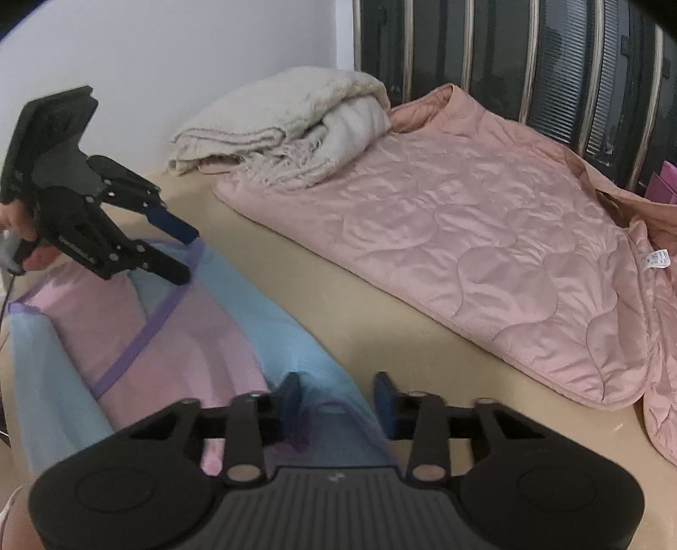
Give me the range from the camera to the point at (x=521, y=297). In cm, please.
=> It's roughly 21.0 cm from the lens.
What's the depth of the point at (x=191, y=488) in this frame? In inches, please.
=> The depth is 1.9 in.
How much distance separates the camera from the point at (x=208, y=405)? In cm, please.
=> 16.0 cm.
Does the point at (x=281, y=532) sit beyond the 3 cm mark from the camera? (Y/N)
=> Y
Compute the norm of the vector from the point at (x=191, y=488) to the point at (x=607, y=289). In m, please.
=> Close to 0.328 m.
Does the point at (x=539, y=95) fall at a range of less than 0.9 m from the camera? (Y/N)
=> Y
